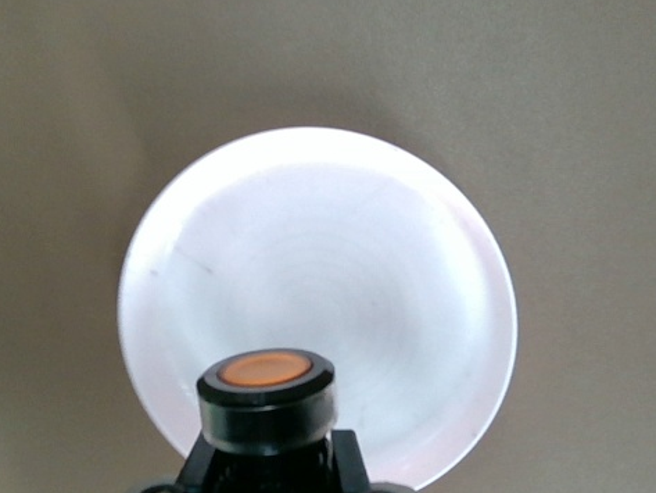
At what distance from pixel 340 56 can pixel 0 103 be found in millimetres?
170

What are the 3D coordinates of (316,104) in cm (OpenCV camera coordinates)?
(-0.5, -6.4, 24.7)

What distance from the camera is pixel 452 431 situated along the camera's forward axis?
0.834 ft

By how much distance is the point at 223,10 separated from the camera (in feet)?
0.80

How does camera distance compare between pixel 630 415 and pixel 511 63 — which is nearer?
pixel 511 63

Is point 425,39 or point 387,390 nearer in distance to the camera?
point 425,39

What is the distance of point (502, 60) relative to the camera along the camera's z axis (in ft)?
0.77

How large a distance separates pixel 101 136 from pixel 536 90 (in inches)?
7.96

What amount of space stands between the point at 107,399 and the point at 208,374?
17.4 cm

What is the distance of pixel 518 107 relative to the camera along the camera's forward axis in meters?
0.24

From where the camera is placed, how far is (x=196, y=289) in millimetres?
263

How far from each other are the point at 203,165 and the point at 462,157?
11.6 centimetres

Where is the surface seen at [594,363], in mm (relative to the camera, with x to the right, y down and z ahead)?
(126, 55, 252)

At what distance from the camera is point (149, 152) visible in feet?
0.85

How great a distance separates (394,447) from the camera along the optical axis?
0.26 m

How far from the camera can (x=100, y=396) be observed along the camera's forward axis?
287 mm

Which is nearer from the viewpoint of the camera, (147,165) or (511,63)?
(511,63)

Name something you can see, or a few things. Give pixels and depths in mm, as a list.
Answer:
- orange switch (268, 403): 122 mm
